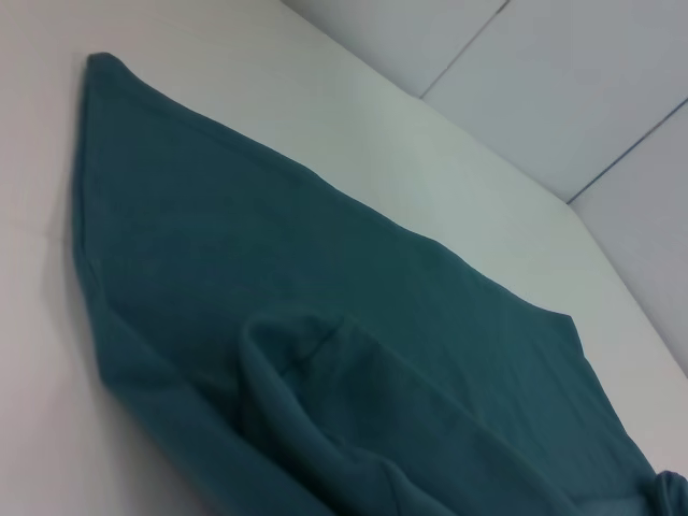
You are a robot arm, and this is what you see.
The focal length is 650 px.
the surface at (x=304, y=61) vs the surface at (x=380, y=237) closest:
The surface at (x=380, y=237).
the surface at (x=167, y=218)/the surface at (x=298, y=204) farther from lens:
The surface at (x=298, y=204).
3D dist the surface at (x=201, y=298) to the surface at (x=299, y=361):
63 mm.
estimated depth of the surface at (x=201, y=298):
337 mm.
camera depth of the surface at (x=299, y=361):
356 mm.
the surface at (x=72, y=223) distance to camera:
313 mm.
